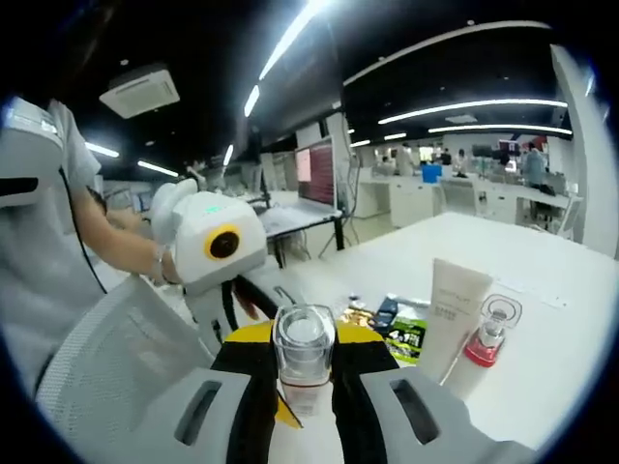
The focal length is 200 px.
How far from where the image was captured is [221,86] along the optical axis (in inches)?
88.71

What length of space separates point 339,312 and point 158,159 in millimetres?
5314

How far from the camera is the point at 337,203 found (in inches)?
25.09

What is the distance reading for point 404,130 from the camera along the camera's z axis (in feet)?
14.222

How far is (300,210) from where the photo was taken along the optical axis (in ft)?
2.560

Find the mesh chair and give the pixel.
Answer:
[106,358]

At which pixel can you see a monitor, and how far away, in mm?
(317,174), 713 mm

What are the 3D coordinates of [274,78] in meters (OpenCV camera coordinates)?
(-0.133, -0.646, 0.672)

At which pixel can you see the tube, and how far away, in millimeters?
[453,315], 138 millimeters

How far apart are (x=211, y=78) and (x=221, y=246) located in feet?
10.091

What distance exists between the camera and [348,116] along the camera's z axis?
14.765 ft

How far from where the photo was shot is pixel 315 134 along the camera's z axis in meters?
4.306

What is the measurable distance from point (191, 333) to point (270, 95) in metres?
0.911

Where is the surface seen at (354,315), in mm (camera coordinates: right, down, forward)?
(93, 160, 368)

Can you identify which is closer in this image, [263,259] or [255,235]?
[255,235]

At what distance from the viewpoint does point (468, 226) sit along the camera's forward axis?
69.7cm

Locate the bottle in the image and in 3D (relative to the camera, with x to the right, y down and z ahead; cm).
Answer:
(304, 358), at (-0.1, 5.7, 8.1)

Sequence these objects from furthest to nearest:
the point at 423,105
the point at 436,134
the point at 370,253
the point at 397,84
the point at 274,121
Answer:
1. the point at 436,134
2. the point at 423,105
3. the point at 397,84
4. the point at 274,121
5. the point at 370,253

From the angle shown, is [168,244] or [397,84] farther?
[397,84]

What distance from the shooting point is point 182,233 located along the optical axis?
0.381 ft

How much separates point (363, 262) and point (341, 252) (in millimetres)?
109
